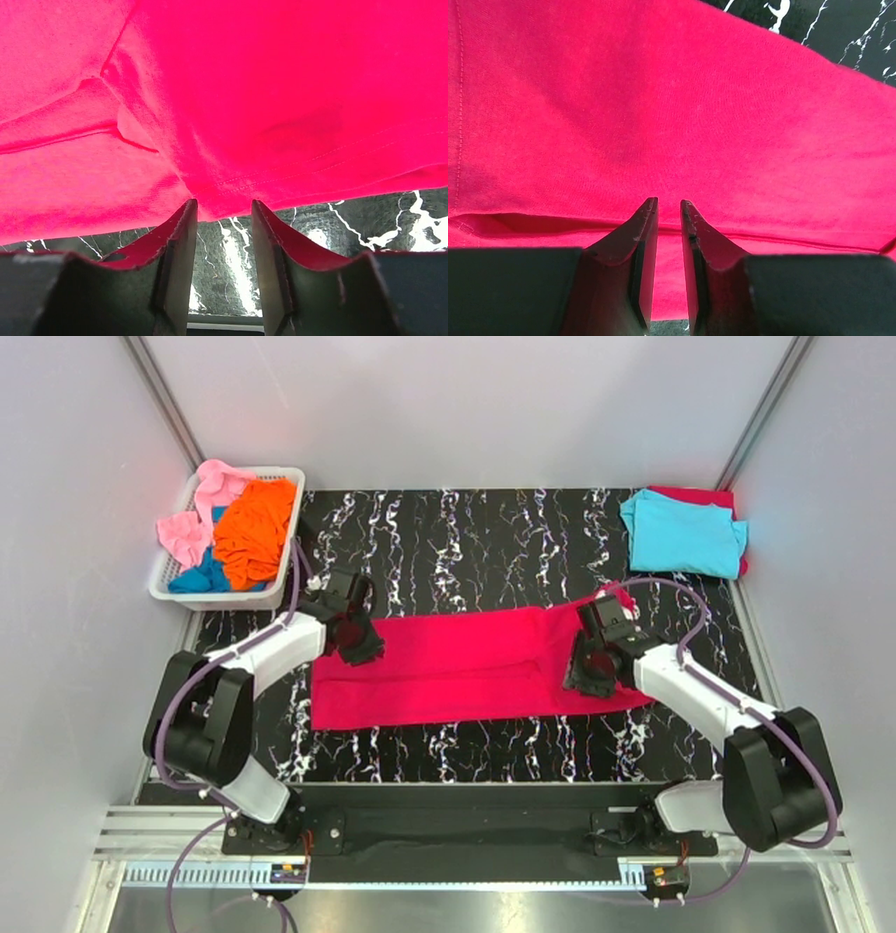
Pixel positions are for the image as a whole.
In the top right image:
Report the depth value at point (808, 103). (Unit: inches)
7.2 inches.
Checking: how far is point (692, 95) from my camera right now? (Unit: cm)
15.9 centimeters.
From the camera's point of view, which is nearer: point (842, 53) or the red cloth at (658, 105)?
The red cloth at (658, 105).
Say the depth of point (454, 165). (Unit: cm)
13.5 centimeters.
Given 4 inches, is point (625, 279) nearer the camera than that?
Yes.
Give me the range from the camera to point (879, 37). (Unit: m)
0.182 meters.
